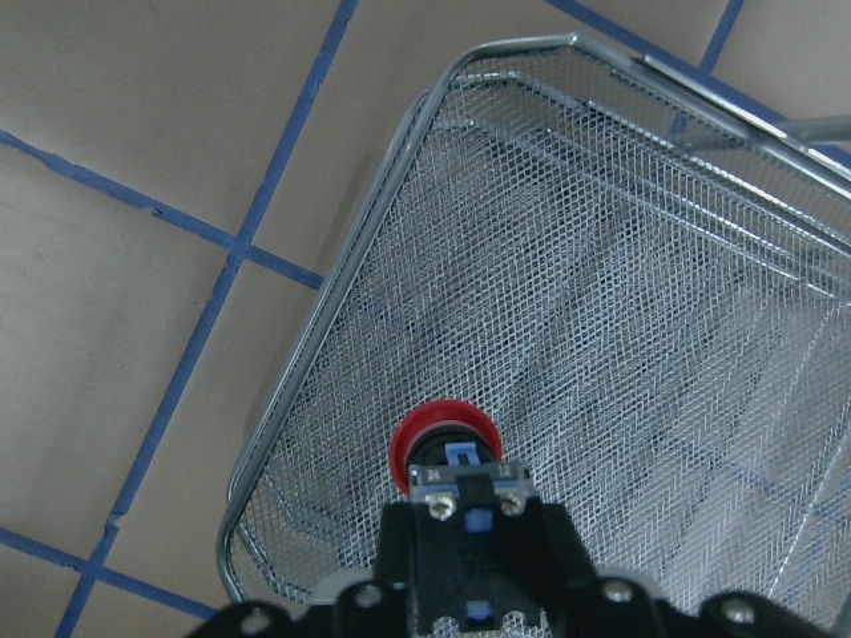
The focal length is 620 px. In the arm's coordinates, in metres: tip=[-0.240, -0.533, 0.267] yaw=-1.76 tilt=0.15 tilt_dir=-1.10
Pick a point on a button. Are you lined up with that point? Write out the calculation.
Button: at (442, 432)
Spot straight below the gripper: (473, 541)
Gap right in the picture ≈ -0.002 m
Gap up in the picture ≈ 0.020 m
Picture right, in the arm's axes = (cos(yaw), sin(yaw)) = (cos(-1.76), sin(-1.76)) = (-0.188, -0.982)
Picture up, in the arm's axes = (-sin(yaw), cos(yaw)) = (0.982, -0.188)
Move = gap right × picture right + gap up × picture up = -0.002 × (-0.188, -0.982) + 0.020 × (0.982, -0.188) = (0.020, -0.002) m
Target = tip + move = (-0.240, -0.533) + (0.020, -0.002) = (-0.220, -0.535) m
Distance to move = √(0.020² + (-0.002)²) = 0.02010 m
Lined up (within 0.02 m)? 0.02010 ≥ 0.02, so no
